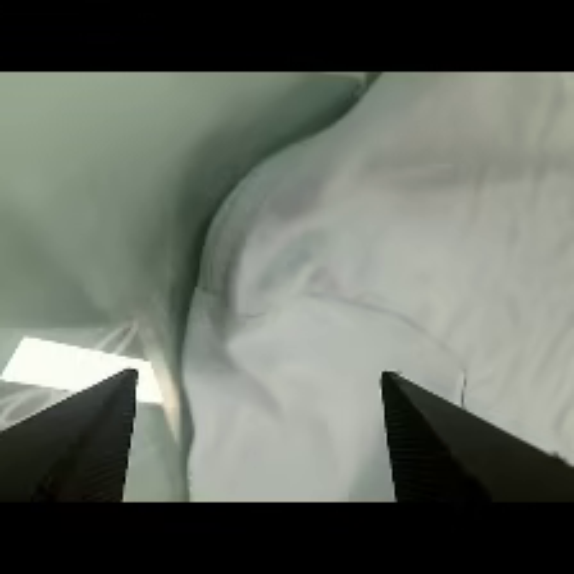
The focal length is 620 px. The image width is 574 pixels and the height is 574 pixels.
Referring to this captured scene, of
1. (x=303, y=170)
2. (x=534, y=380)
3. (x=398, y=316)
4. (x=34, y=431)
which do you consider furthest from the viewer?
(x=534, y=380)

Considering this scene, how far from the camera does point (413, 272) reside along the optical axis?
0.253 metres

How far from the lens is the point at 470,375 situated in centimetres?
33.3

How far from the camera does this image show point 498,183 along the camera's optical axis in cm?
25.1

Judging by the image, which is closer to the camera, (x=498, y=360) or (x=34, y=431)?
(x=34, y=431)

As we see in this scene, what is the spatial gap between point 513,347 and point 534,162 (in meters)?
0.121

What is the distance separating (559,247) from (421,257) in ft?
0.333

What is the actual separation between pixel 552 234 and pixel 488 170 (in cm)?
7.6

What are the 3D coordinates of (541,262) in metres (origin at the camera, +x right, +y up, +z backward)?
(0.135, 0.017, -0.302)

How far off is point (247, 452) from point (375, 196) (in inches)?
4.79

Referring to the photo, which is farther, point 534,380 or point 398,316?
point 534,380

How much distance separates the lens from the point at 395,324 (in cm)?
26.9

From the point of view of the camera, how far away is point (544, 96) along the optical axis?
23.6 cm

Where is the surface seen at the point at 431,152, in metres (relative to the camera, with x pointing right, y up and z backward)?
(0.059, 0.052, -0.221)

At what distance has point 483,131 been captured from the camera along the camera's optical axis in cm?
22.8

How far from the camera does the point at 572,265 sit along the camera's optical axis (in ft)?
1.064

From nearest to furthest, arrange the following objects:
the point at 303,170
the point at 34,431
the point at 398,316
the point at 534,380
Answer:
the point at 34,431 < the point at 303,170 < the point at 398,316 < the point at 534,380

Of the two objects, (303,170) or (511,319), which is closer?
(303,170)

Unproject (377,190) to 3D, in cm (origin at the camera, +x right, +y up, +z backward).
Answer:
(3.9, 3.8, -21.8)

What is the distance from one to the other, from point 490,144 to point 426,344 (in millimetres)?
99

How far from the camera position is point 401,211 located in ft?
0.753

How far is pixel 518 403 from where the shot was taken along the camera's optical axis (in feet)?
1.279
